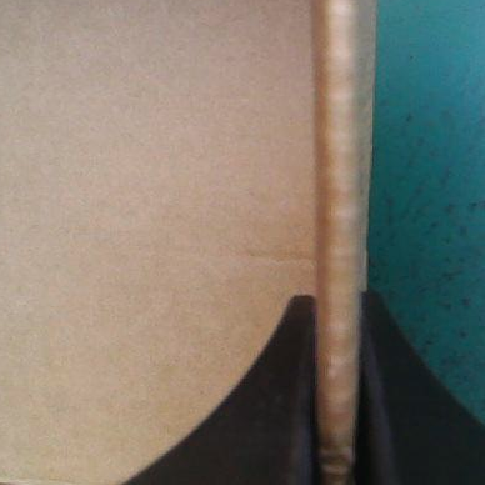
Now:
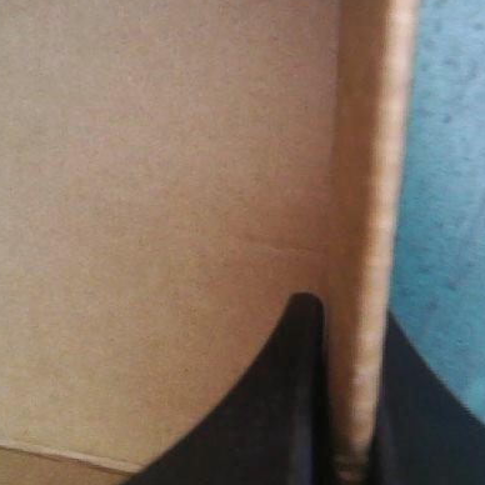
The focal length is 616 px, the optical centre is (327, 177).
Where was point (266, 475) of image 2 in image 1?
on the gripper
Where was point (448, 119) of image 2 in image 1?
out of view
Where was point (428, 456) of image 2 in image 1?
on the gripper
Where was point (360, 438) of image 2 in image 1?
on the gripper
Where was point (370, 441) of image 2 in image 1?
on the gripper
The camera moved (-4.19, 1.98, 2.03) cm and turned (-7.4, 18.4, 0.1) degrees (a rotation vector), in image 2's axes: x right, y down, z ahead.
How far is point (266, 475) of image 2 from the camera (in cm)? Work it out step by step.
Same point in image 1: it moves with the camera, so can't triangulate
Depth ~ 6.4 cm
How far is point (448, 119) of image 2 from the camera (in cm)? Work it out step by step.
Same point in image 1: out of view, so can't triangulate
Depth ~ 22.4 cm
